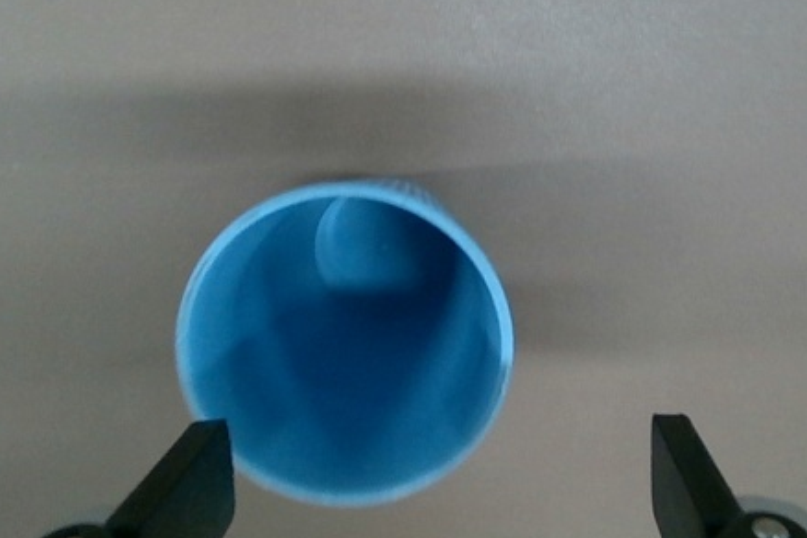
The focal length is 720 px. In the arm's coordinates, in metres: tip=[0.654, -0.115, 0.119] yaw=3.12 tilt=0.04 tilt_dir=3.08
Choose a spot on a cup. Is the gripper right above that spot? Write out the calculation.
Cup: pixel (347, 325)
Going straight down, the gripper lands at: (445, 285)
Offset right in the image ≈ -0.037 m
Offset up in the image ≈ -0.011 m
Image right, in the arm's axes = (cos(yaw), sin(yaw)) = (cos(3.12), sin(3.12)) = (-1.000, 0.022)
Image up, in the arm's axes = (-sin(yaw), cos(yaw)) = (-0.022, -1.000)
Move = offset right × image right + offset up × image up = -0.037 × (-1.000, 0.022) + (-0.011) × (-0.022, -1.000) = (0.037, 0.010) m
Goal = tip + move = (0.654, -0.115) + (0.037, 0.010) = (0.691, -0.105) m
Distance to move = √(0.037² + 0.010²) = 0.038 m
Lined up (within 0.02 m)? 0.038 ≥ 0.02, so no
